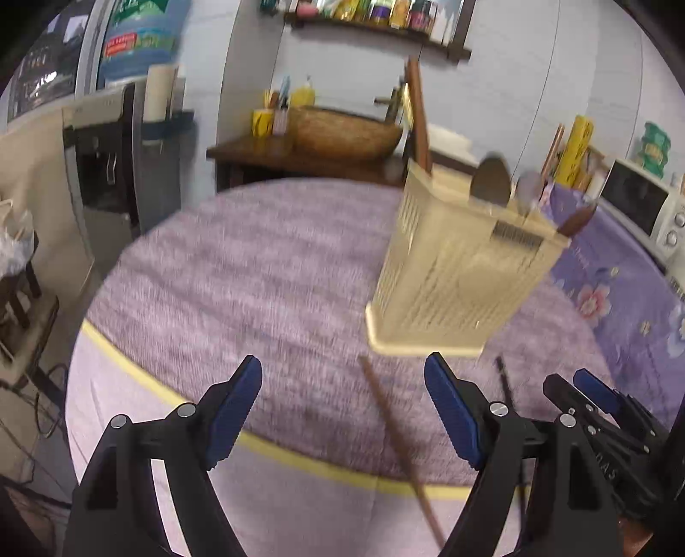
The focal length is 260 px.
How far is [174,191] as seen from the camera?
2.554 ft

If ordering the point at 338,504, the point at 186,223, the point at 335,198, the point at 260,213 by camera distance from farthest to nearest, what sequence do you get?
the point at 335,198
the point at 260,213
the point at 186,223
the point at 338,504

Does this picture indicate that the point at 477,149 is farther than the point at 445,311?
Yes

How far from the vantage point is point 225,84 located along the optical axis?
23.17 inches

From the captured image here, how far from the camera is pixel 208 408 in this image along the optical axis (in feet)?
0.232

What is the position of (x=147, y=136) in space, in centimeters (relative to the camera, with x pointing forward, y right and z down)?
(48.3, -54.4, -42.0)

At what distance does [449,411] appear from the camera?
8.3 cm

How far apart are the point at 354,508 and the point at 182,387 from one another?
154mm

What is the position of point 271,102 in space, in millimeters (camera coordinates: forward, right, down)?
(871, -302, -776)

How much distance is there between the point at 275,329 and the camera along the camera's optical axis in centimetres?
22.9

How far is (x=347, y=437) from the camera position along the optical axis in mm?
169

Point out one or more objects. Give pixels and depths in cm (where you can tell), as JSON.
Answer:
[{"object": "black chopstick", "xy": [505, 381], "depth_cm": 22.8}, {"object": "water dispenser", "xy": [103, 180]}, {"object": "brown chopstick", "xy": [398, 446], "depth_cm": 16.9}, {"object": "basket", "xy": [343, 129], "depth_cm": 62.7}, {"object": "cream perforated utensil holder", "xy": [454, 266], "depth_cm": 16.8}, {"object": "microwave", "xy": [642, 206]}]

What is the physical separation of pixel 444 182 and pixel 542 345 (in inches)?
10.75

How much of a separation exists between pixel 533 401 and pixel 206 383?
1.060 ft

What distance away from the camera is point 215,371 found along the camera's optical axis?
7.22 inches

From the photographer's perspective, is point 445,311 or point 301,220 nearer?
point 445,311

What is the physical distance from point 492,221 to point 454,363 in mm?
153

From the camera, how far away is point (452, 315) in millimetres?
207
